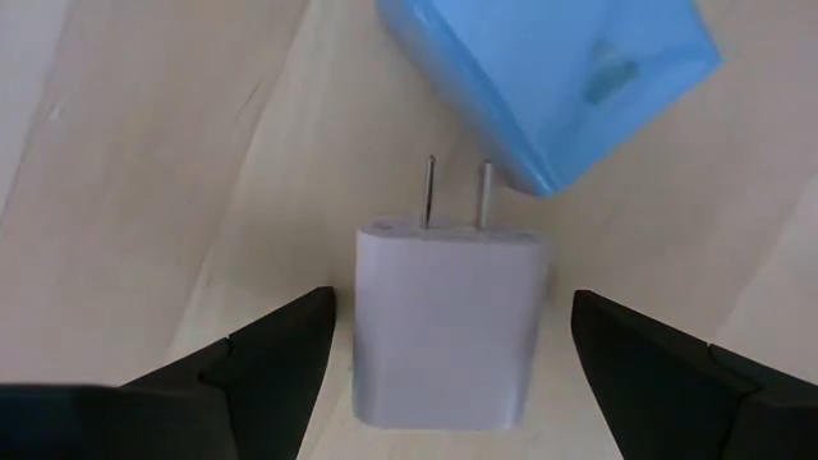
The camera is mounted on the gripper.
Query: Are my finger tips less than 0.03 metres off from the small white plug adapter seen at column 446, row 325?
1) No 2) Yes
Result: 2
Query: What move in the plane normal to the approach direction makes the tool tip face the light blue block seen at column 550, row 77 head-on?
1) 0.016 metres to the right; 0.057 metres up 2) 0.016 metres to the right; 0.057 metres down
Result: 1
